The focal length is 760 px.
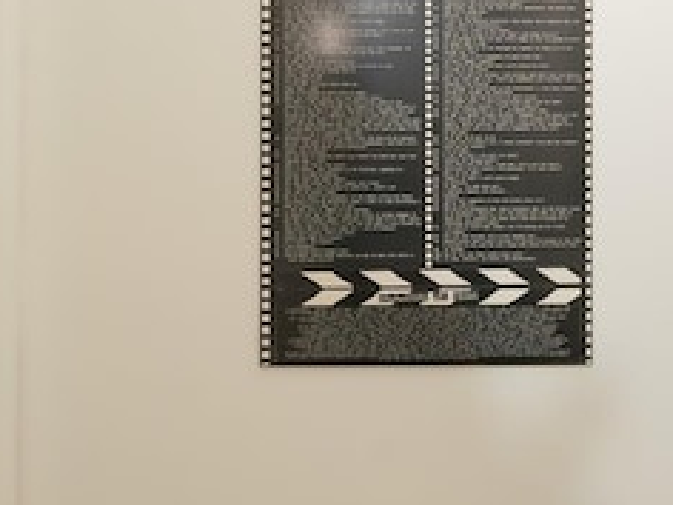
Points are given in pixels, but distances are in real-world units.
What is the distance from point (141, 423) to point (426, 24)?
35.6 inches

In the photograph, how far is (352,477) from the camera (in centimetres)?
147

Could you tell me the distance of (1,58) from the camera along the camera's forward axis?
4.55 ft

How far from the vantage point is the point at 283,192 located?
142 centimetres

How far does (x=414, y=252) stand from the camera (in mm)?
1413

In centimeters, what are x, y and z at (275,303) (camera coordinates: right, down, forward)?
(-10, 9, 145)

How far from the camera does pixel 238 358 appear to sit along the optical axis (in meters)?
1.47

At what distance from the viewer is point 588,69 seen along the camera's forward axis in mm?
1342

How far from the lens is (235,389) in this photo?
4.85ft

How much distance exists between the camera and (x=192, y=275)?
57.6 inches

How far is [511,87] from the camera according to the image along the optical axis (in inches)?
53.4

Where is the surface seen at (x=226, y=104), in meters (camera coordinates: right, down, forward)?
(-0.19, -0.28, 1.42)

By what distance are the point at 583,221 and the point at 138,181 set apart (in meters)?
0.82

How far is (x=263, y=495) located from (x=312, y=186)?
577 millimetres

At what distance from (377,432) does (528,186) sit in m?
0.54

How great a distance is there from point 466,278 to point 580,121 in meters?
0.36

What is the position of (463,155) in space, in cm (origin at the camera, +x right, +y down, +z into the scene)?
(24, -18, 138)

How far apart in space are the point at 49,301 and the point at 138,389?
0.23 meters
